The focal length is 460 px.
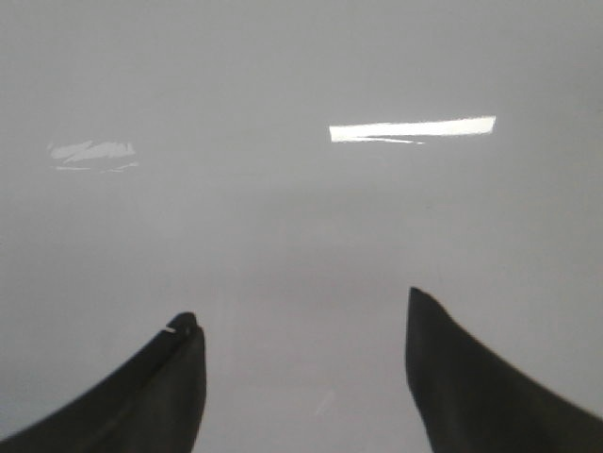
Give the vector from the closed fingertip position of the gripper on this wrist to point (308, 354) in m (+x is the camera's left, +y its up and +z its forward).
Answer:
(-0.006, -0.093, 0.303)

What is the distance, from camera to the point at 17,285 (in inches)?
17.75

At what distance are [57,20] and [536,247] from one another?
1.495 ft

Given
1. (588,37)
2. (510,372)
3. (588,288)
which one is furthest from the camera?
(588,288)

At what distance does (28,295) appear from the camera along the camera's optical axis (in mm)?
451

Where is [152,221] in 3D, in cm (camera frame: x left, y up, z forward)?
(13.3, -0.5, 42.4)

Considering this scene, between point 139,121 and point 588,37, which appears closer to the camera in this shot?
point 588,37

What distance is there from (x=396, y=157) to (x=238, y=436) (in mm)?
298

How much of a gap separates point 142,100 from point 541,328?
39.2 centimetres

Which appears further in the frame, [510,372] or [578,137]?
[578,137]

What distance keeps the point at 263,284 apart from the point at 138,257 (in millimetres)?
120

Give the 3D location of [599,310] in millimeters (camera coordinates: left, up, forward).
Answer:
(-245, -77, 381)

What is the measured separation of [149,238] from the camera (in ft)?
1.397

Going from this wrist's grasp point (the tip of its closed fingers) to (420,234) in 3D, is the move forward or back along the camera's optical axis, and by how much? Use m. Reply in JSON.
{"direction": "forward", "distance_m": 0.273}

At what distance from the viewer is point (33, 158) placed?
0.434m

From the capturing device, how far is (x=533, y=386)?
78 millimetres

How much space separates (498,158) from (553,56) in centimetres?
8.5

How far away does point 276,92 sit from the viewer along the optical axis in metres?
0.394

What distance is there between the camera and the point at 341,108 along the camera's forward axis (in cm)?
38.7

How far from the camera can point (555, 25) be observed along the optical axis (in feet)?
1.165

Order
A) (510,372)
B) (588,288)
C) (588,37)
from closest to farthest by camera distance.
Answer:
1. (510,372)
2. (588,37)
3. (588,288)

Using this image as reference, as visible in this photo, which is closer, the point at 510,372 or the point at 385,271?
the point at 510,372

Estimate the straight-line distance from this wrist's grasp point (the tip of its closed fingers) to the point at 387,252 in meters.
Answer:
0.288

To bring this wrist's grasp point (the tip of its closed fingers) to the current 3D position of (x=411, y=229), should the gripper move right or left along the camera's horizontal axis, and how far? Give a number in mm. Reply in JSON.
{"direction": "right", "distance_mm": 92}

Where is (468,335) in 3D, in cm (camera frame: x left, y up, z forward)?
(-3.4, -2.4, 9.3)

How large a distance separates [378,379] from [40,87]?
40.3 cm

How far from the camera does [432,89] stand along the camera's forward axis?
1.226ft
